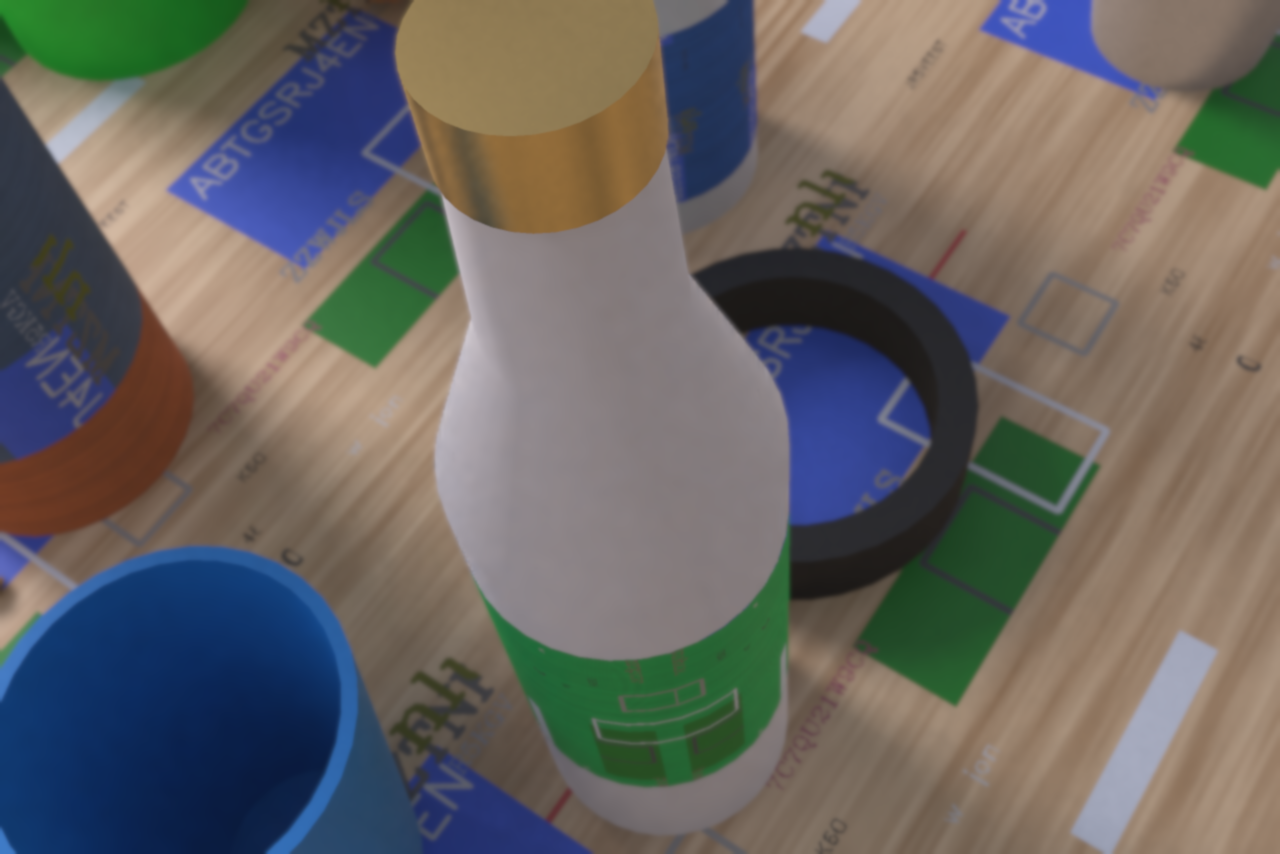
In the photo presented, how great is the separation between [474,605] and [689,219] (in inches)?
5.28

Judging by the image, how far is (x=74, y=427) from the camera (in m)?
0.372

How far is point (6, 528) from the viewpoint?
400mm

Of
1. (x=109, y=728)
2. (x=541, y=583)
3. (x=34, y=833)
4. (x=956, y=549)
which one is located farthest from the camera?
(x=956, y=549)

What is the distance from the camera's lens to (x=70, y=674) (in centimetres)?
28.3

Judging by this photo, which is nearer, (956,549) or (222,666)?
(222,666)

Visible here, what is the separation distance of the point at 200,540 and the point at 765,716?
175 mm

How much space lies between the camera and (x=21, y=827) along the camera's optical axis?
26.2 centimetres

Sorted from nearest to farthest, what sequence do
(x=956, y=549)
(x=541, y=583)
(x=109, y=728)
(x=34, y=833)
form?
1. (x=541, y=583)
2. (x=34, y=833)
3. (x=109, y=728)
4. (x=956, y=549)

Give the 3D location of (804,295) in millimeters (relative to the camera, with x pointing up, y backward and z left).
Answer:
(37, -404, -46)

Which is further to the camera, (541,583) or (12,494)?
(12,494)

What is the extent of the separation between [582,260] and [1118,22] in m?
0.321

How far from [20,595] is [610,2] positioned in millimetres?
299

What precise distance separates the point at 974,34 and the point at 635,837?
0.916 feet

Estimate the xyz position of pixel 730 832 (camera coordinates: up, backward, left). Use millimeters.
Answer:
(-97, -346, -22)

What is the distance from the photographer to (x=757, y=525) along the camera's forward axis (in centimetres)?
23.2

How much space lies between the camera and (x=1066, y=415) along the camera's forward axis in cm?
39.5

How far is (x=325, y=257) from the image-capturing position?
17.52 inches

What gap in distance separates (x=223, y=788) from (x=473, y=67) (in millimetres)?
233

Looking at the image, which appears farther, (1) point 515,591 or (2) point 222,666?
(2) point 222,666

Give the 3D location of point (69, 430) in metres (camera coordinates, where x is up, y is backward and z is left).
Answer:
(-0.001, -0.371, 0.147)

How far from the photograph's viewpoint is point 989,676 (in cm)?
36.0

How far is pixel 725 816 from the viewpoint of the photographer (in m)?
0.345
